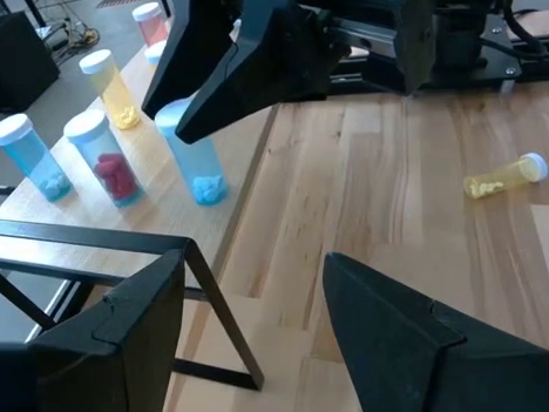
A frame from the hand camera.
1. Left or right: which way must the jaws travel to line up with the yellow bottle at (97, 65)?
left
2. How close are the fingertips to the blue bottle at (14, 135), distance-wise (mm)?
204 mm
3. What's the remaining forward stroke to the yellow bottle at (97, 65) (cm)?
20.9 cm
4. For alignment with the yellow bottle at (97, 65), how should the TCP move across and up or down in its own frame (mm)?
left by 109 mm / up by 56 mm
